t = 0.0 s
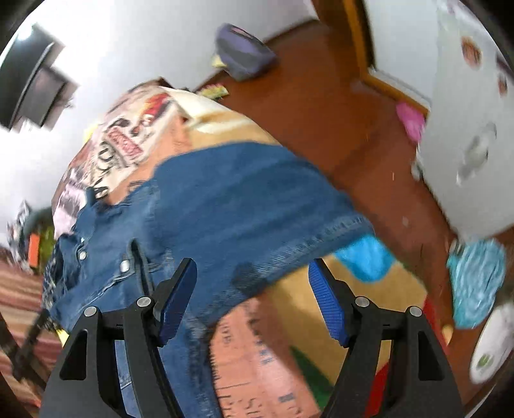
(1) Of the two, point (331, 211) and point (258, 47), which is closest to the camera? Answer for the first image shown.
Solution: point (331, 211)
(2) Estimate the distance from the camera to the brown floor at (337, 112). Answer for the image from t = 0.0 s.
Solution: 74.7 centimetres
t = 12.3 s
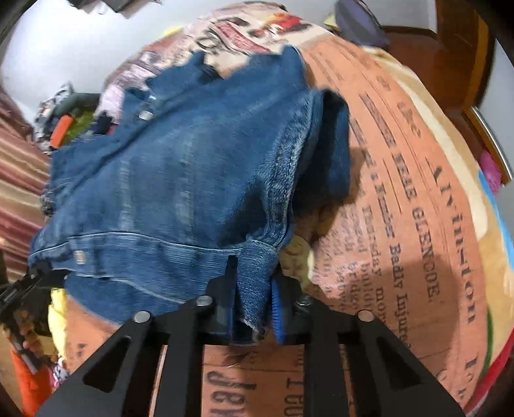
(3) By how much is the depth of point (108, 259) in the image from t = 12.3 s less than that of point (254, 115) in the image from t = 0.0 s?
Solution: 82.2 centimetres
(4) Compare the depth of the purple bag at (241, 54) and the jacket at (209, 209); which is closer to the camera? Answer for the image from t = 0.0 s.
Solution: the jacket
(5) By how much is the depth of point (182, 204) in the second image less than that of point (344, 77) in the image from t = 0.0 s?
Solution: 65.8 centimetres
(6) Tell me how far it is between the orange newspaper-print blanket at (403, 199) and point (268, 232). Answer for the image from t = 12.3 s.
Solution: 9.5 centimetres
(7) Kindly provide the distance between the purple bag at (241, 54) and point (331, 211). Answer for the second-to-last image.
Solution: 132.7 centimetres
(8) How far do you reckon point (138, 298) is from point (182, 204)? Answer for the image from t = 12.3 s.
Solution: 8.7 centimetres
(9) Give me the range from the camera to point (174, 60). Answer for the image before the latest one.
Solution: 102.4 centimetres
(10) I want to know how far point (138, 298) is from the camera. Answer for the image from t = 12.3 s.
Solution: 13.3 centimetres
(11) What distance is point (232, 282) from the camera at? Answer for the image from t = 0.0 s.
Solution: 14.9 centimetres
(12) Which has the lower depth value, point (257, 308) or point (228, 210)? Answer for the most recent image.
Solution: point (257, 308)
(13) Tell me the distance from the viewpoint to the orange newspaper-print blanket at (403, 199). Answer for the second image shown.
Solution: 11.0 centimetres
